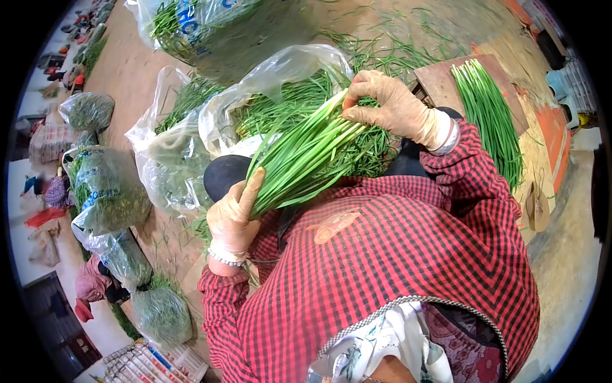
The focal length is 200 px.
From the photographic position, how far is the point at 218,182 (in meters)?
0.41

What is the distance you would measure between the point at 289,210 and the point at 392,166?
271 mm

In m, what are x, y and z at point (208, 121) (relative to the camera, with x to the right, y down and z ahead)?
(-0.350, -0.254, 0.586)

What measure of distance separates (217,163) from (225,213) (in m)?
0.20

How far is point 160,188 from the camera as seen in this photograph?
53.1cm

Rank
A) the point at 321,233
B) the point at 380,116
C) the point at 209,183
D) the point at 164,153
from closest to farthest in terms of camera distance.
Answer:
the point at 380,116, the point at 321,233, the point at 209,183, the point at 164,153

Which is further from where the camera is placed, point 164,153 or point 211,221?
point 164,153

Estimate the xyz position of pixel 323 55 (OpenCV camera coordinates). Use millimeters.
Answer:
(56, -521, 602)

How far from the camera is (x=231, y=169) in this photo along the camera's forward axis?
0.42m

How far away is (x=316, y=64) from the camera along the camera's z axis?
25.95 inches

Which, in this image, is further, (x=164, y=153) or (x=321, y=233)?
(x=164, y=153)

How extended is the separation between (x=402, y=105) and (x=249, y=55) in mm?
688

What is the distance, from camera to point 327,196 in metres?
0.41

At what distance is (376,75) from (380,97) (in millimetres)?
42

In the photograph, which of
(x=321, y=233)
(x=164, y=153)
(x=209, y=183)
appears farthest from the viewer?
(x=164, y=153)

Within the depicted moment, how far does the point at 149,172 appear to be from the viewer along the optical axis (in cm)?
49.8

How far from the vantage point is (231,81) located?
2.275 feet

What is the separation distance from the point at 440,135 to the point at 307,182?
0.701ft

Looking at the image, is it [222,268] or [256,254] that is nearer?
[222,268]

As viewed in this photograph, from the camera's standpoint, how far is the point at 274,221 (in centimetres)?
42.5

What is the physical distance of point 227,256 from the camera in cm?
29.9

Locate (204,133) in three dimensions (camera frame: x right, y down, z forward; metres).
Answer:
(-0.362, -0.212, 0.593)

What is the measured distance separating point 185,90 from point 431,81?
111.9 centimetres
